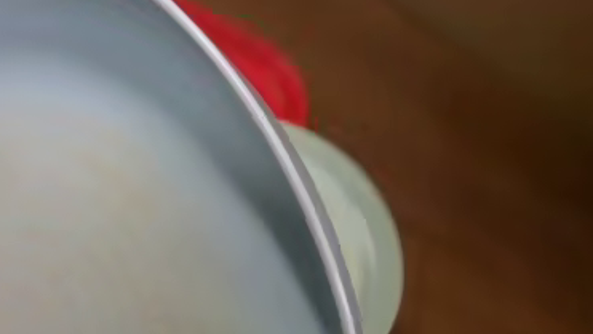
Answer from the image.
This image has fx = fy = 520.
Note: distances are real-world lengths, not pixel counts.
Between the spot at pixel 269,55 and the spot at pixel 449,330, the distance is 11 inches.
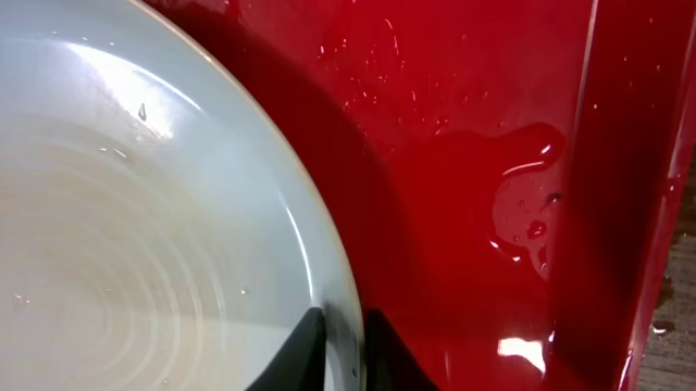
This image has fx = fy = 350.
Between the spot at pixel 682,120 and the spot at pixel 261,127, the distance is 4 inches.
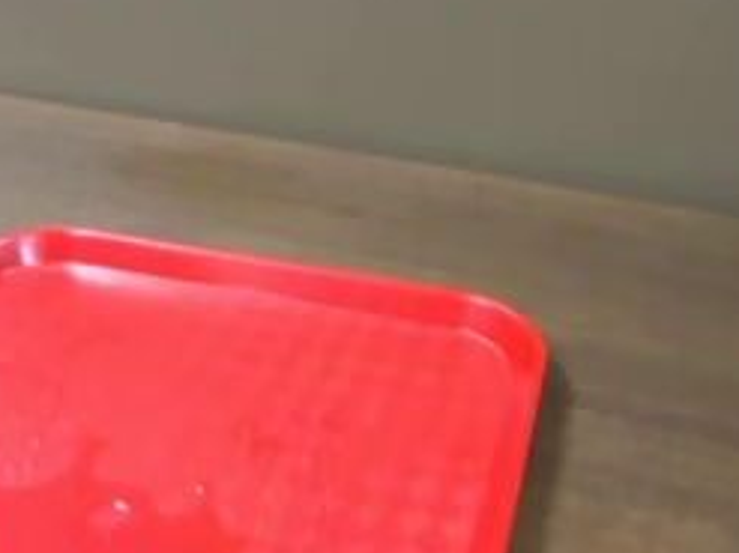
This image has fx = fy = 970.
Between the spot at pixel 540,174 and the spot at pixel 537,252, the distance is 4 inches.
